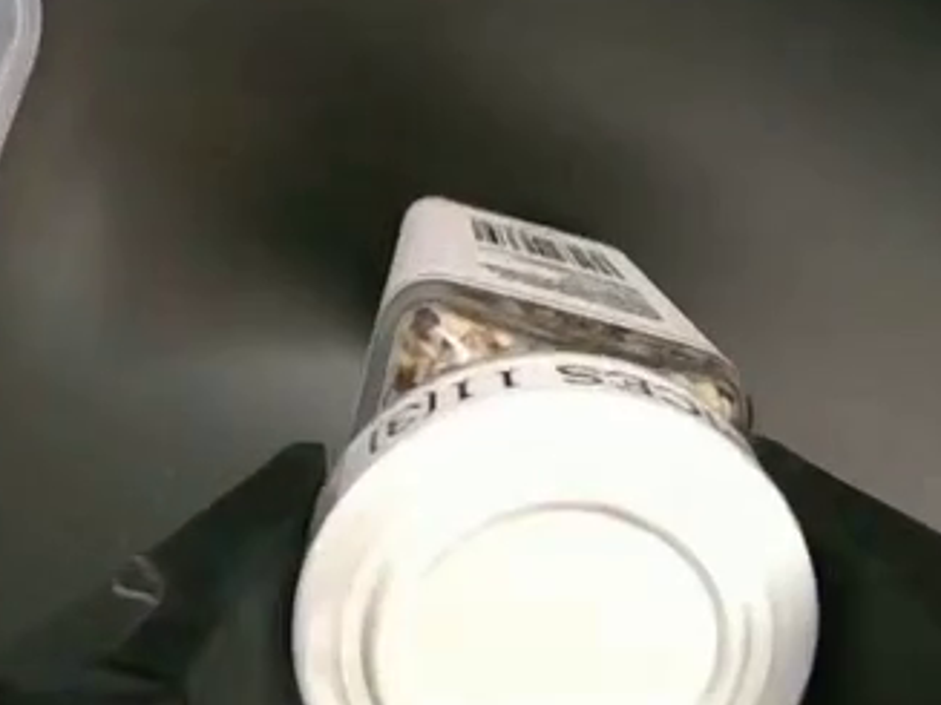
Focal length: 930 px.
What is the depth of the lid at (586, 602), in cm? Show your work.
Real size ≈ 4.4 cm
Endpoints: (297, 602), (815, 602)
Size in pixels = 815 - 297 = 518 px
Depth = focal length * real size / size in pixels = 930 * 4.4 / 518 = 7.9 cm
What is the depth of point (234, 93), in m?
0.195
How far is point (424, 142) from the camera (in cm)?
19.9
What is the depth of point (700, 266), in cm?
21.0
